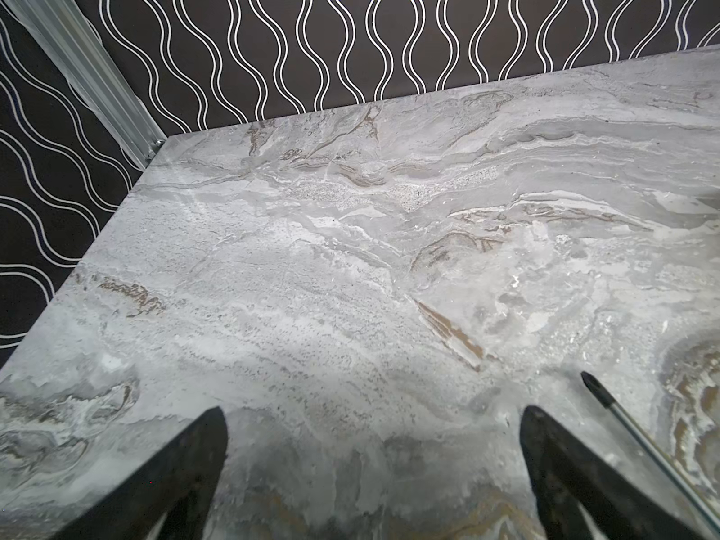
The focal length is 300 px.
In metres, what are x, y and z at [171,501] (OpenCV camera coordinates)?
(-0.045, 0.051, 0.077)

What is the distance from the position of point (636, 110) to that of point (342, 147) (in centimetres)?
28.4

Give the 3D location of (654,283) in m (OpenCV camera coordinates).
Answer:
(0.171, 0.007, 0.165)

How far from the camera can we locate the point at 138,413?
17.9cm

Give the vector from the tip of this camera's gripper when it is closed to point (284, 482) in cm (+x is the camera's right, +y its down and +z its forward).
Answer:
(-3.9, 4.4, 4.9)

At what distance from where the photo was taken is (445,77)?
1.252 ft

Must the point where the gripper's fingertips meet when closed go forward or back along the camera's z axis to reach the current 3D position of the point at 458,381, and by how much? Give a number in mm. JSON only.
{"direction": "forward", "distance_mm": 59}

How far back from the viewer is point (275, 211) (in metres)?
0.269

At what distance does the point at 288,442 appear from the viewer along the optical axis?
0.507 feet

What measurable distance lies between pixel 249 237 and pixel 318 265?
72mm

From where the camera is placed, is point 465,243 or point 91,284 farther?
point 91,284

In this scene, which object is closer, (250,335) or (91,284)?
(250,335)

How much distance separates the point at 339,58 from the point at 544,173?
0.282 m

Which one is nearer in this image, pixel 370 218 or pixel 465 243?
pixel 465 243

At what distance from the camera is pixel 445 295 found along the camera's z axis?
7.34 inches

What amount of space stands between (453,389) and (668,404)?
9.5 centimetres

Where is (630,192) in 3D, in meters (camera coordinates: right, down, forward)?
(0.199, -0.053, 0.208)

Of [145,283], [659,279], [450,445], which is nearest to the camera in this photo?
[450,445]

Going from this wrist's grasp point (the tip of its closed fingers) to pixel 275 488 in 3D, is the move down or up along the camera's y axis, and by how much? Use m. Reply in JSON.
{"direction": "down", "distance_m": 0.046}

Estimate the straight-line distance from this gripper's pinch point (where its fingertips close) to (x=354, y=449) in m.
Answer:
0.060

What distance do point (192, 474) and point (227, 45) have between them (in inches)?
16.87

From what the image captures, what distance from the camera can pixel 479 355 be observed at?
0.161 metres

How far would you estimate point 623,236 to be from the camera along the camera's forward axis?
0.615ft

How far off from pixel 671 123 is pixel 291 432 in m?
0.377

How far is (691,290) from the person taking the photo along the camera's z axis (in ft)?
0.520

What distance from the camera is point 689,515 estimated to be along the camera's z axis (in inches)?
4.34

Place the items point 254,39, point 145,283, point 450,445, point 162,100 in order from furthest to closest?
1. point 162,100
2. point 254,39
3. point 145,283
4. point 450,445
